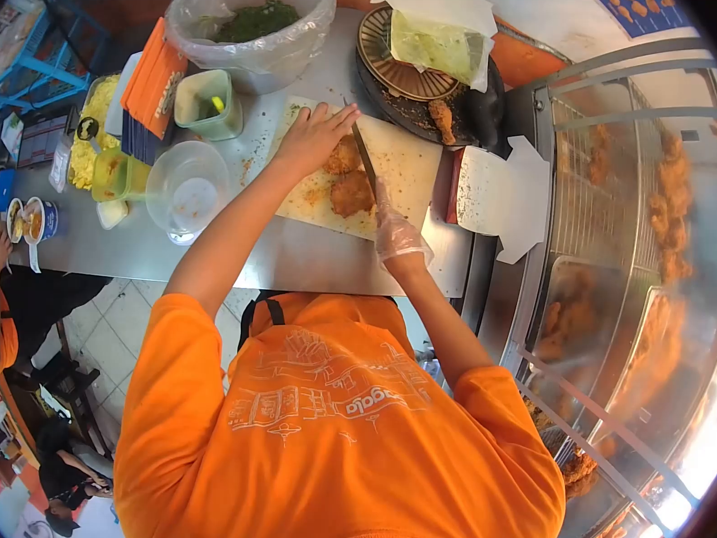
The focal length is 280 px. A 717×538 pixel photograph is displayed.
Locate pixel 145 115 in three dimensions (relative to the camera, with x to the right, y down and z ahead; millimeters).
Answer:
(-322, -240, 285)

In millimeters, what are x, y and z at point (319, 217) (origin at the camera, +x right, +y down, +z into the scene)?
(-76, -101, 534)

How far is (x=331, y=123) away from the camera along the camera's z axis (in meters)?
0.435

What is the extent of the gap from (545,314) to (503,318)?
112mm

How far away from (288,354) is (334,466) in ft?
0.753

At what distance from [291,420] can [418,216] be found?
466 millimetres

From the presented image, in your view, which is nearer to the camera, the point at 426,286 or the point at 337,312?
the point at 426,286

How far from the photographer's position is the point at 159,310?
23.8cm

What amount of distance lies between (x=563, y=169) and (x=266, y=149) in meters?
0.614

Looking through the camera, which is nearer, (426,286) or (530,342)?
(426,286)

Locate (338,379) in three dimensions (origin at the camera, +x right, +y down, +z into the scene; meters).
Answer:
(-0.022, 0.131, 0.313)

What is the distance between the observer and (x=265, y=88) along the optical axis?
466 millimetres

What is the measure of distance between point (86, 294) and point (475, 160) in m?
1.815

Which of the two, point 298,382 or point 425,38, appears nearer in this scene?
point 298,382

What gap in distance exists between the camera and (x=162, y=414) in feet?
0.549

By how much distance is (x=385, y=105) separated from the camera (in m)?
0.475

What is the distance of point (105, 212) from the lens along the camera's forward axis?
1.320ft

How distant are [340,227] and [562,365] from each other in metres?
0.590

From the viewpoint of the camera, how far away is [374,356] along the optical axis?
0.379 m

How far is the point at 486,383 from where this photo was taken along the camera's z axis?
1.118ft

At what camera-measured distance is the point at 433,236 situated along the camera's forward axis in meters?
0.606
